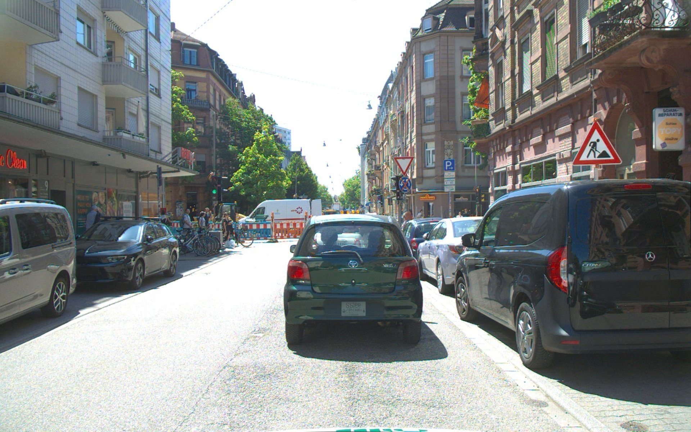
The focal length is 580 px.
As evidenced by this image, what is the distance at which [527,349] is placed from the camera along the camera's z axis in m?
6.03

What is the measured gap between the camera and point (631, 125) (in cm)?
1305

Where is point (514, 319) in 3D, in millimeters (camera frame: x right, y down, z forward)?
(1789, 1120, 6369)

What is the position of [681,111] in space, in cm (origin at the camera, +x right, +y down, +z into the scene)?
(638, -185, 1122)

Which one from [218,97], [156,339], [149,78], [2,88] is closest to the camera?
[156,339]

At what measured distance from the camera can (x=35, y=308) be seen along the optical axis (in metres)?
8.44

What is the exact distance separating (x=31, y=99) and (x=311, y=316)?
583 inches

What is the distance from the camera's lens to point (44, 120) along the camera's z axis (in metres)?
16.4

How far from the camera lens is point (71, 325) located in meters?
8.92

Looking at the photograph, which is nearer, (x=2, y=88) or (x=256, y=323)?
(x=256, y=323)

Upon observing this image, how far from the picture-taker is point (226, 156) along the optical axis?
58.2m

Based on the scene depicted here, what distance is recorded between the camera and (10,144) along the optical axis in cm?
1666

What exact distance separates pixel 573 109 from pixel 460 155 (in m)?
31.6

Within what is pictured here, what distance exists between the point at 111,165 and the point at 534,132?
16470mm

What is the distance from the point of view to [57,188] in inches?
780

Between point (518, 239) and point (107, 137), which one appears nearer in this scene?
point (518, 239)

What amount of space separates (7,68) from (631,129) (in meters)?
17.3

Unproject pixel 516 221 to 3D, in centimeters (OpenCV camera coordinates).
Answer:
(186, 10, 654)

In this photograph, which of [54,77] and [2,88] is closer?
[2,88]

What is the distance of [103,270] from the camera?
40.7 ft

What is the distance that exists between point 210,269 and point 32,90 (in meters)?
7.44

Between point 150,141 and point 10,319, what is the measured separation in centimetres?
1858

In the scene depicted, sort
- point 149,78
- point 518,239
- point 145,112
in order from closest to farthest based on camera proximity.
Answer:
point 518,239
point 145,112
point 149,78
